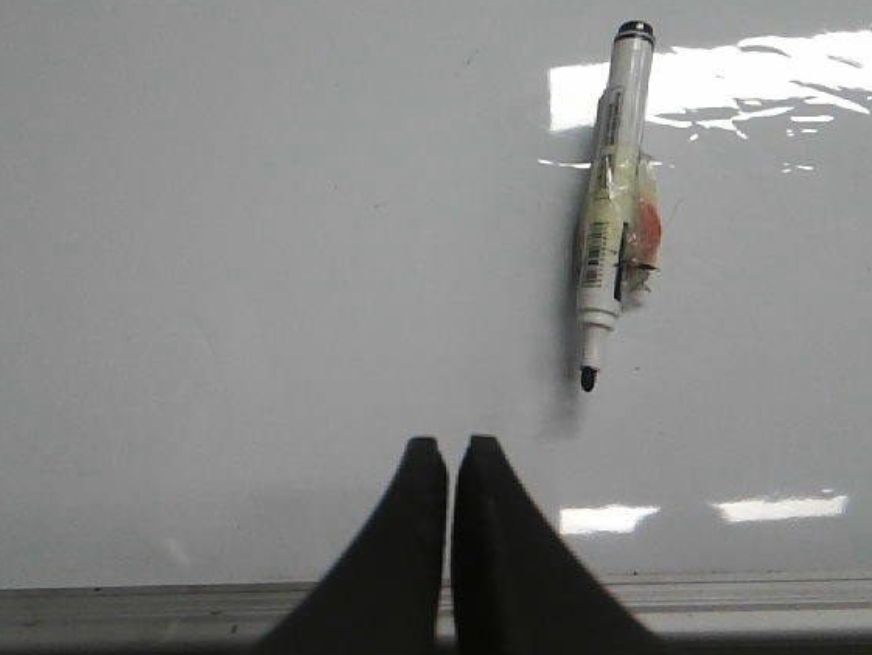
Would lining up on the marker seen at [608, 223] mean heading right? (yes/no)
yes
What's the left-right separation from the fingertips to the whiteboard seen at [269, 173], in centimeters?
Approximately 6.8 centimeters to the left.
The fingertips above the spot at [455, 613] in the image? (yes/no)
Yes.
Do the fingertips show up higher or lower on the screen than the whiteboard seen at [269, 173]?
The fingertips are lower in the photo.
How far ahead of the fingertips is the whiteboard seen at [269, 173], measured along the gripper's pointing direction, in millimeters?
Around 197 millimeters to go.
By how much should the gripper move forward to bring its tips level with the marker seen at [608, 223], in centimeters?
15.1 centimeters ahead.
